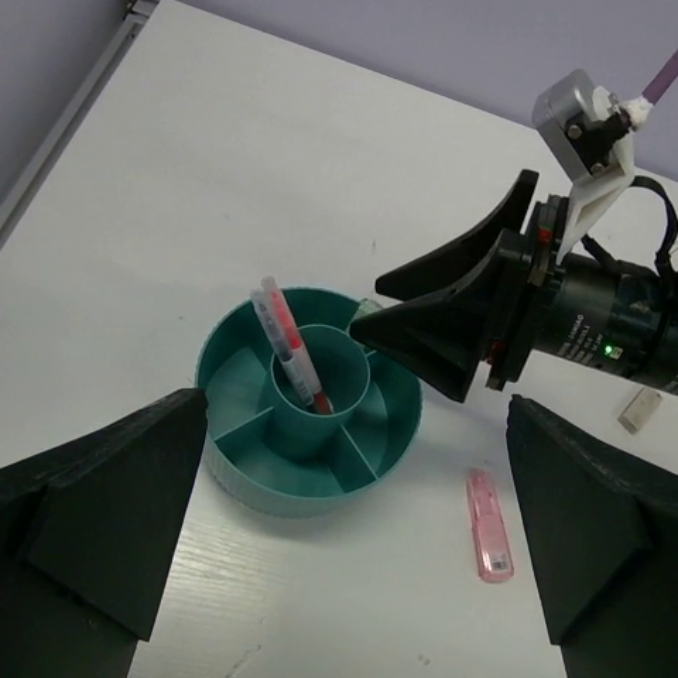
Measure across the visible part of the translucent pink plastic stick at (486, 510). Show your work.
Physical size ≈ 8.7 cm
Opposite edges: (481, 469), (497, 583)
Apparent size = √((497 - 481)² + (583 - 469)²) = 115 px
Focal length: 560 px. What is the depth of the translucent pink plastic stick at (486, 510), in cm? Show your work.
Distance = focal length · physical size / apparent size = 560 · 8.7 / 115 = 42.4 cm
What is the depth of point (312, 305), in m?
0.406
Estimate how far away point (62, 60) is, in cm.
54.4
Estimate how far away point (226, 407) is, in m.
0.408
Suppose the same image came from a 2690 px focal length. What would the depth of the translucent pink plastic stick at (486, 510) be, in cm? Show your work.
Distance = focal length · physical size / apparent size = 2690 · 8.7 / 115 = 203.5 cm
